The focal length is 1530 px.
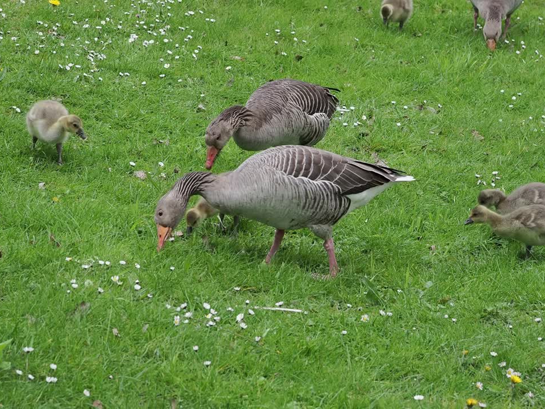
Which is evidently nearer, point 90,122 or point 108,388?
point 108,388

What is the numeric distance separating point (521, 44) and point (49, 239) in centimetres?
1345

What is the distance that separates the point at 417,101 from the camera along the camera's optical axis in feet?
67.3

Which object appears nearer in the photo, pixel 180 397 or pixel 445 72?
pixel 180 397

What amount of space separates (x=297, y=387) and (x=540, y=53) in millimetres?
14712

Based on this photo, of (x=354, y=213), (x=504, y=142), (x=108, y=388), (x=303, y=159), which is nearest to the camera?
(x=108, y=388)

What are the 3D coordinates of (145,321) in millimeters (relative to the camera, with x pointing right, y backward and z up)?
(-926, -11076, -852)

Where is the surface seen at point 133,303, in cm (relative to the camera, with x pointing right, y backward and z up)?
(-103, -1135, -74)

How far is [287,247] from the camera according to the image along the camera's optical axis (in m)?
14.1

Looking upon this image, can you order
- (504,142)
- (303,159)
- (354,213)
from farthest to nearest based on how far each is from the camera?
(504,142) > (354,213) > (303,159)

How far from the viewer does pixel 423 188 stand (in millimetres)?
16697

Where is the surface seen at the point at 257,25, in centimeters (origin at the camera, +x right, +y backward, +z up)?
(-23, -2291, 268)

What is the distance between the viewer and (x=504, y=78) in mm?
22111

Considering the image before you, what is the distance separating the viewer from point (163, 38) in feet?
70.3

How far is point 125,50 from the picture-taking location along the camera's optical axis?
67.2 ft

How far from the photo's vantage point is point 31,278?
38.3ft

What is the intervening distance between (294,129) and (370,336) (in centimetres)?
457

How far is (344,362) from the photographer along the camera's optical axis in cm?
1094

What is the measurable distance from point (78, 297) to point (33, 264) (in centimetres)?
96

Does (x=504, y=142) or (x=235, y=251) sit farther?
(x=504, y=142)

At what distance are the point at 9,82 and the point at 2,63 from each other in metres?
0.86

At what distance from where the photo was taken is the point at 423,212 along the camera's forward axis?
1574cm

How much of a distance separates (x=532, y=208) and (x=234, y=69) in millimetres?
7436
